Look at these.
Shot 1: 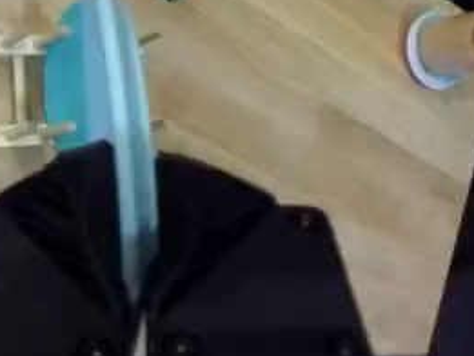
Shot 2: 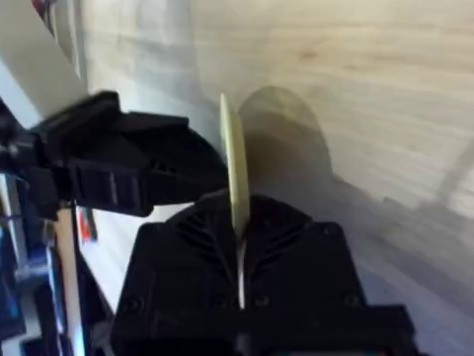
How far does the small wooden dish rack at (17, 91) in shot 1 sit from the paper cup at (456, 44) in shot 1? 41.7 centimeters
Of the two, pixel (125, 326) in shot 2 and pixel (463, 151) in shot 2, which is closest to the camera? Pixel (125, 326) in shot 2
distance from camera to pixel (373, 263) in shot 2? 18.9 centimeters
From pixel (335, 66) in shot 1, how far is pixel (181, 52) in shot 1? 17.0 centimeters
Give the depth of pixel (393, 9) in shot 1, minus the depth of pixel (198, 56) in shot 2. 40.4 centimeters
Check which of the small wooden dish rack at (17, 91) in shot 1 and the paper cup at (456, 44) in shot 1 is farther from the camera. The paper cup
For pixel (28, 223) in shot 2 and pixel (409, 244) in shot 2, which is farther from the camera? Pixel (28, 223) in shot 2
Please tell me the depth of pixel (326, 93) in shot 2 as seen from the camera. 19.6 centimeters
